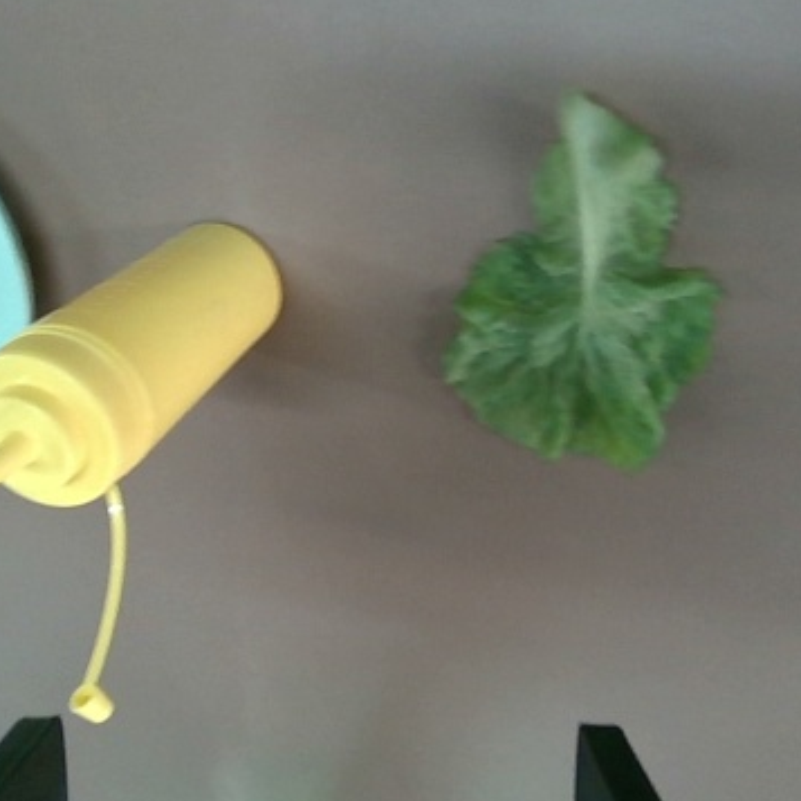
Which direction, right or left, do you sweep the lettuce leaf to get it farther from the gripper, as the camera sees it?
Right

Suppose the robot spins its wrist half a turn around the camera's viewing axis. Would the lettuce leaf then appear left or right of the mustard bottle at 126,364?
Left

